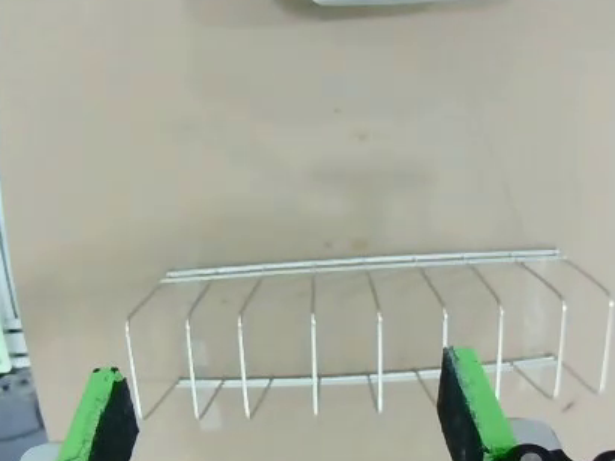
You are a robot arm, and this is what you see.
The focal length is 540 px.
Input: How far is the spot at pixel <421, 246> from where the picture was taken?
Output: 39.3 cm
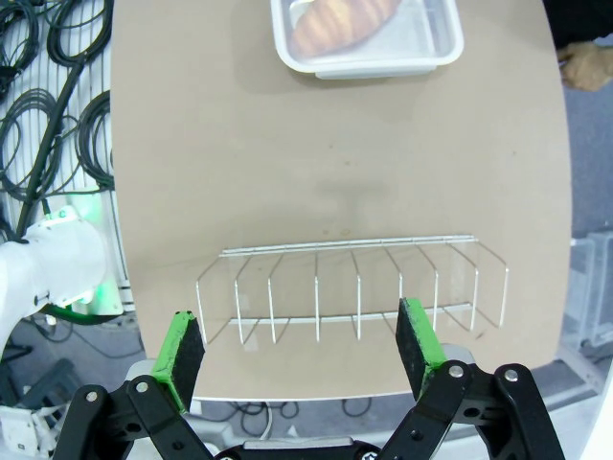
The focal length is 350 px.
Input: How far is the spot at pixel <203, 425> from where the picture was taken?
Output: 156.2 cm
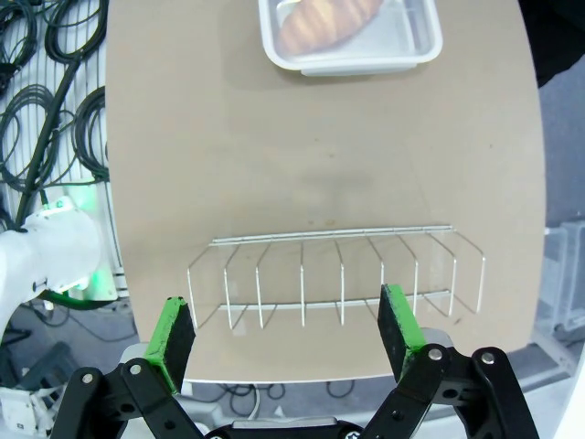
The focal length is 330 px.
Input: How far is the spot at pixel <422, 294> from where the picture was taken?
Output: 39.5 cm
